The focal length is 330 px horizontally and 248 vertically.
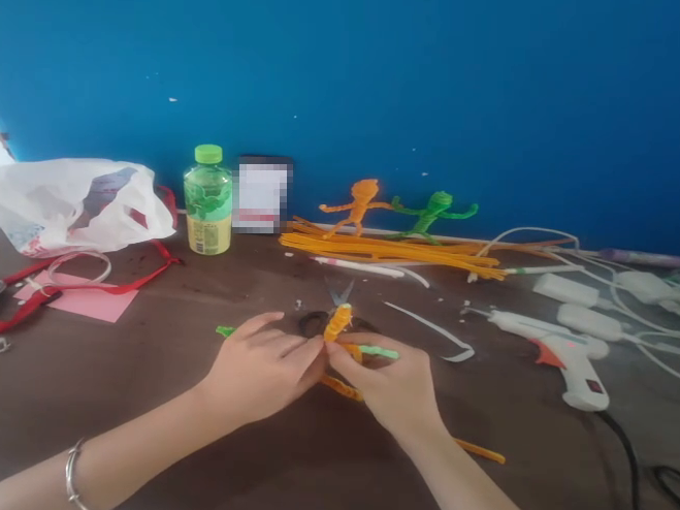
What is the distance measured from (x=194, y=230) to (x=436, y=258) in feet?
1.16

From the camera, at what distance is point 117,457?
0.21 metres

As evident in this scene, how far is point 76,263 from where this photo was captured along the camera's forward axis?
1.236ft

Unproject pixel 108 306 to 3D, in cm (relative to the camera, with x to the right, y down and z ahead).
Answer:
(-27.6, 8.9, 34.7)

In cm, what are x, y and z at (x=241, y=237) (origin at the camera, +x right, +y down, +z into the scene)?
(-15.4, -3.6, 51.7)

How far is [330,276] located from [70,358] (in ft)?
1.15

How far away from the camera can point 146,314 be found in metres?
0.36

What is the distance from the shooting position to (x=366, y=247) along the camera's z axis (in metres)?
0.55

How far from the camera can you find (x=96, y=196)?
1.404 feet

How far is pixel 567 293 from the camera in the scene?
0.56 m

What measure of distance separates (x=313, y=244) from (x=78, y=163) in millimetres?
359

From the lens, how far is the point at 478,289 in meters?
0.54

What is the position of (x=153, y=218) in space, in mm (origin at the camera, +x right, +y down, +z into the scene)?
(-194, -51, 311)

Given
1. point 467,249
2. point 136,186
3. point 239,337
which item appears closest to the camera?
point 239,337

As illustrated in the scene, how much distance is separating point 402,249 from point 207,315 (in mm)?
323

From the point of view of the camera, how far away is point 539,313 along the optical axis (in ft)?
1.75

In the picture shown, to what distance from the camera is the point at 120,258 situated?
15.96 inches

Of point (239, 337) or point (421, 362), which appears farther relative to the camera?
point (421, 362)

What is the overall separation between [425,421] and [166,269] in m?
0.34

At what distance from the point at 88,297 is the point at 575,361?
0.55 m

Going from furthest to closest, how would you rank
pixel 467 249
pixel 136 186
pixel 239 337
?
pixel 467 249
pixel 136 186
pixel 239 337

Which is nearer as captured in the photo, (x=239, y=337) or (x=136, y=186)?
(x=239, y=337)
